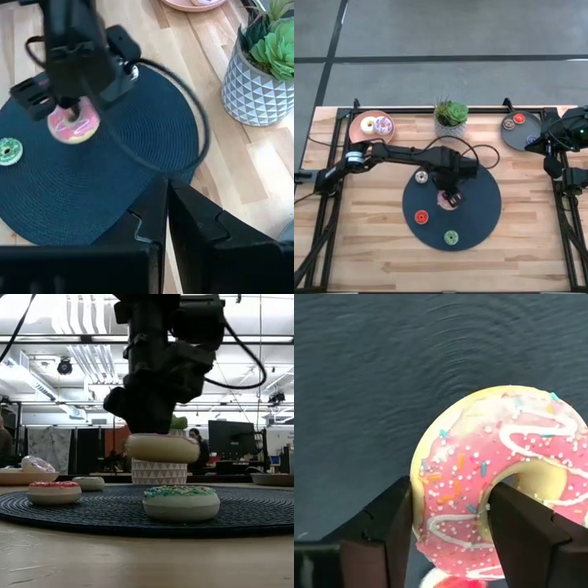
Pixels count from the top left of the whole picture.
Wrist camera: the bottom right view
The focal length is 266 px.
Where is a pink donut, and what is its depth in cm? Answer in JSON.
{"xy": [508, 470], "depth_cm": 9.2}
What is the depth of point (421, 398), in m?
0.147
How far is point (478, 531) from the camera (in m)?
0.096
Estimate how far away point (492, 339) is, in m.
0.142
